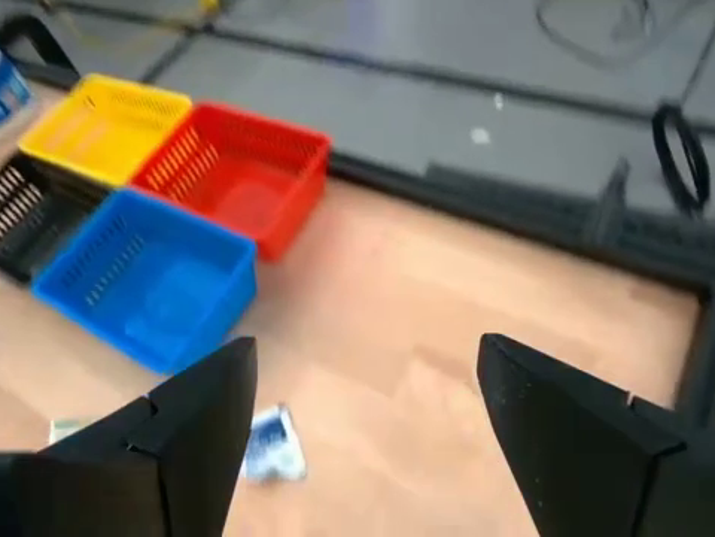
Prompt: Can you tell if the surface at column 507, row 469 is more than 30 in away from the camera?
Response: no

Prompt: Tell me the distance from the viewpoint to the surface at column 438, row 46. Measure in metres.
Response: 1.922 m

